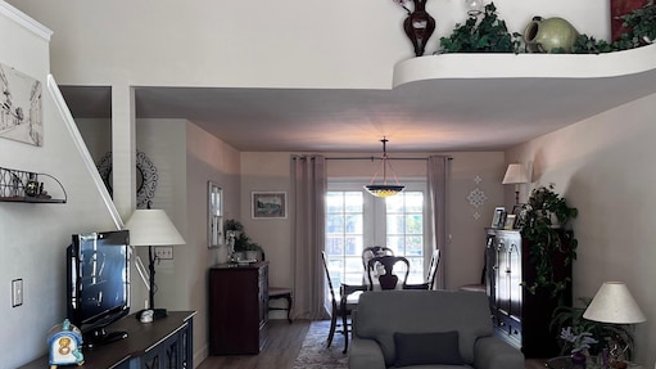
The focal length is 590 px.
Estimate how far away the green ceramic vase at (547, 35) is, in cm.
399.0
